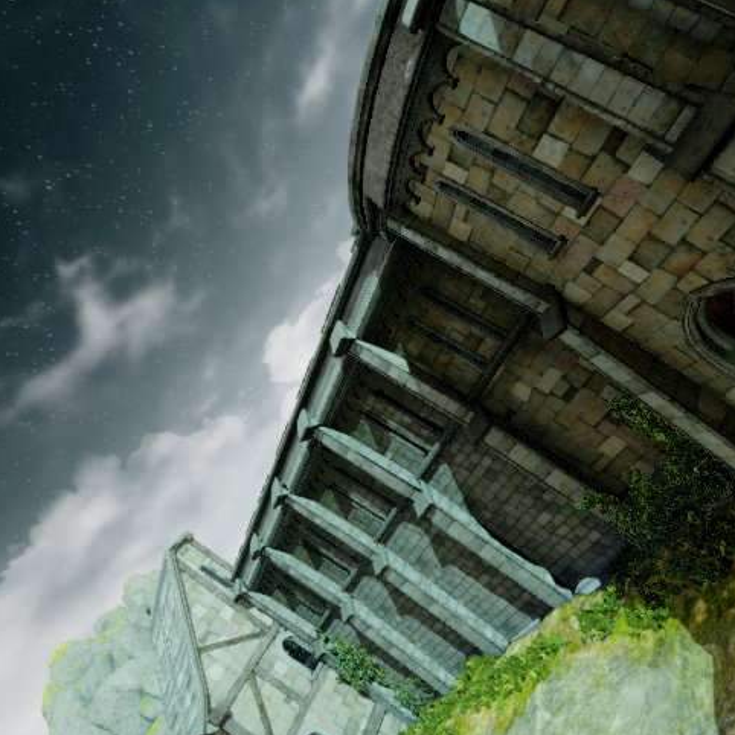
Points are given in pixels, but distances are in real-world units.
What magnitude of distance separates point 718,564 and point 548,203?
7.73 meters

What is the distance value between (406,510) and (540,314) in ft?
28.9

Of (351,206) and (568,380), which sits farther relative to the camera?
(568,380)

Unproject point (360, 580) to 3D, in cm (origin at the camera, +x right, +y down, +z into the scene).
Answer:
(-22, 830, 1894)

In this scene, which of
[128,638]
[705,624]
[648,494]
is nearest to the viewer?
[705,624]

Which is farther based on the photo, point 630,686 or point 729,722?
point 630,686

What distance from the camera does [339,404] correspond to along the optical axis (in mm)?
15369

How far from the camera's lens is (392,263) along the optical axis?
40.4 feet

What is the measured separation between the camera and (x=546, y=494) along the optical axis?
13.4 meters

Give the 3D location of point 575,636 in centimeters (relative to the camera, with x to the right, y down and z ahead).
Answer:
(556, 715, 1266)

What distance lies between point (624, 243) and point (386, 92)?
15.2 ft

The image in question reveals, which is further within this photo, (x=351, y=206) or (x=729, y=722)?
(x=351, y=206)

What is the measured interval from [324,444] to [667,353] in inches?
404

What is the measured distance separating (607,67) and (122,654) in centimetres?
4111

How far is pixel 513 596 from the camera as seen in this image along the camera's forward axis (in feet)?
50.7

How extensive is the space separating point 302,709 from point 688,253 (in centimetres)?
2156

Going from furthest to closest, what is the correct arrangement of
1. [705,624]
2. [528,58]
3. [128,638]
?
[128,638], [705,624], [528,58]

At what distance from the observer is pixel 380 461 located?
609 inches

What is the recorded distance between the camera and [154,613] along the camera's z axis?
85.1ft

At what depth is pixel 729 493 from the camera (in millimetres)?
10344

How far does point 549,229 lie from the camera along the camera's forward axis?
8.48 meters

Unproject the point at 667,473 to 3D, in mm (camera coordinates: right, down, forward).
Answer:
(7109, 2504, 11247)

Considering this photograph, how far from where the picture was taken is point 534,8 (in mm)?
6900
